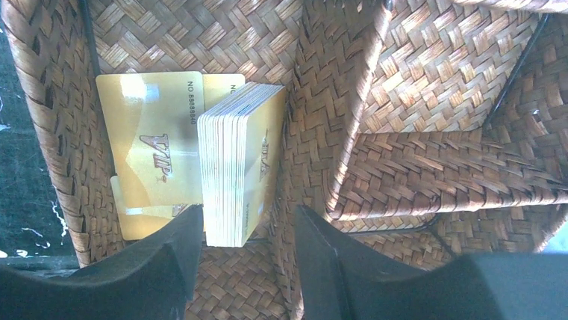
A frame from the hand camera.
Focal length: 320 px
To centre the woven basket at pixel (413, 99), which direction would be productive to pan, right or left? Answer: Right.
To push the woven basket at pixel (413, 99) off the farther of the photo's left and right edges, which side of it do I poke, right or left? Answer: Right.
